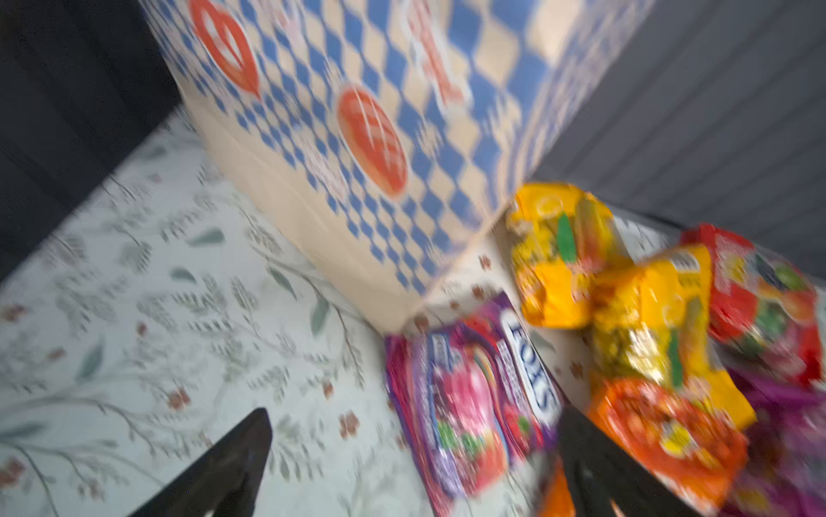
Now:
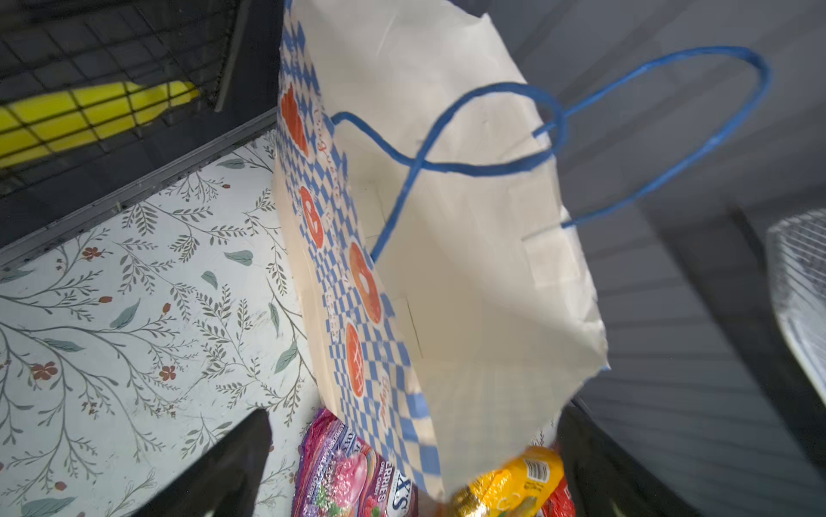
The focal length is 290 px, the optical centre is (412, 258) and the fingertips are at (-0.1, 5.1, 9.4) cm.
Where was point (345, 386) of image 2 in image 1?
[385, 224]
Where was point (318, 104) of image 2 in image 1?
out of view
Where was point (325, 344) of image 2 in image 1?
[347, 243]
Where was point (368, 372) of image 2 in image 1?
[392, 96]
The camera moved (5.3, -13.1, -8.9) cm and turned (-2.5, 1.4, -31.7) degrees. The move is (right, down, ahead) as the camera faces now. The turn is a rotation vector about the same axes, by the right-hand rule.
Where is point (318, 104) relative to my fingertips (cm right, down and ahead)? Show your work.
In image 1: out of view, so can't triangulate
Depth by eye ~ 15.4 cm
Right of the camera ~ -5.0 cm
Down from the camera ~ -7.7 cm
From the fingertips = (right, down, depth) - fingertips = (-5.0, -7.7, 15.4) - (-0.1, 5.1, 9.4) = (-4.9, -12.8, 6.0) cm
Between the fingers? no
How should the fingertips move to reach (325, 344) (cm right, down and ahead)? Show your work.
In image 1: (347, 243)
Lens distortion: small
Without the rotation = (347, 243) rotated by (2.5, -1.4, 31.7) degrees = (361, 197)
Shift in y = 197 - 344 = -147 px
Pixels from centre = 197 - 258 = -61 px
Depth = (focal length * move down - pixels from centre * move ahead) / shift = (290 * (-13.1) - (-61) * (-8.9)) / (-147) = (-3799 - 542.9) / (-147) = -4341.9 / (-147) = 29.5 cm
Right of the camera ~ -8.8 cm
Down from the camera ~ 8.2 cm
From the fingertips = (right, down, depth) - fingertips = (-8.8, 8.2, 29.5) - (-0.1, 5.1, 9.4) = (-8.7, 3.1, 20.1) cm
Between the fingers? no
